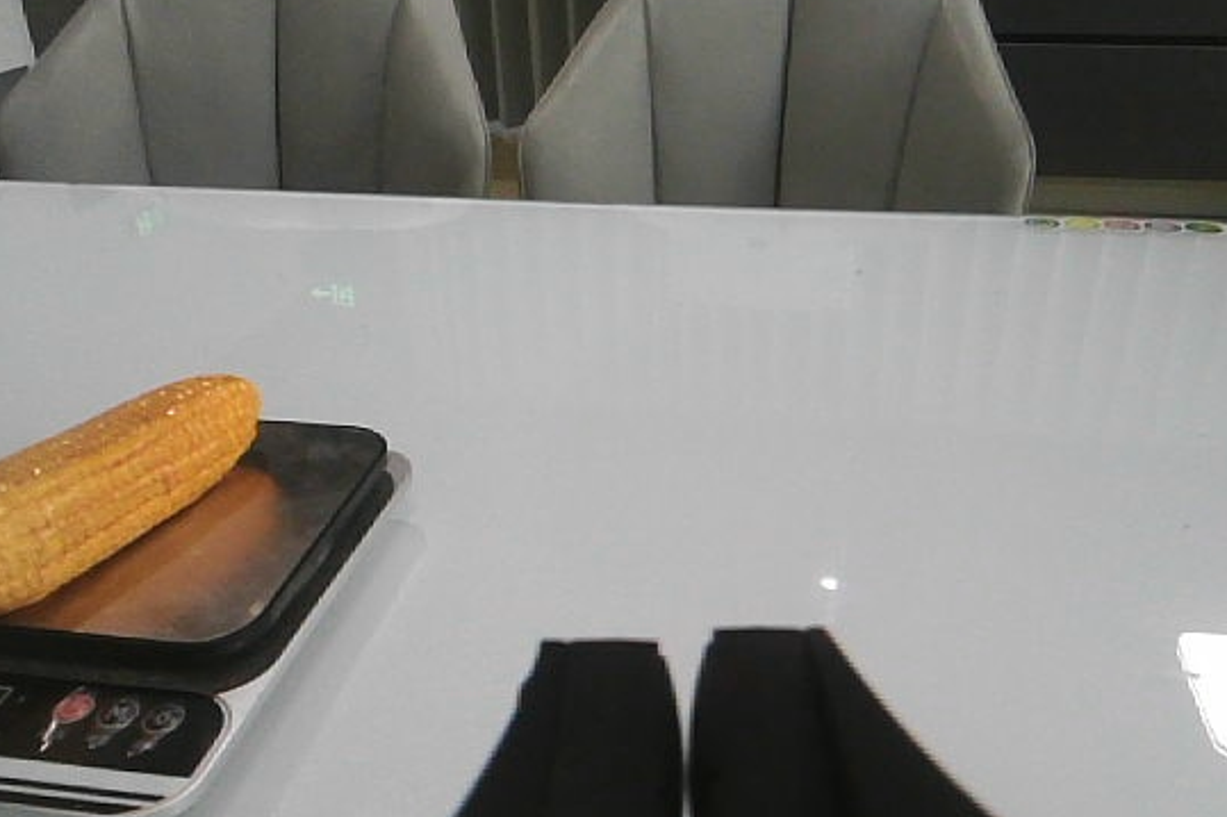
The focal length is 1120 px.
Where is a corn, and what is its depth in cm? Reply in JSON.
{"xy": [30, 522], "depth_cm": 35.0}
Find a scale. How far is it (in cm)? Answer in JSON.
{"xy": [96, 704], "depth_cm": 34.0}
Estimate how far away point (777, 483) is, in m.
0.498
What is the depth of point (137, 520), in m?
0.385
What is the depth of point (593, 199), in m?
1.102
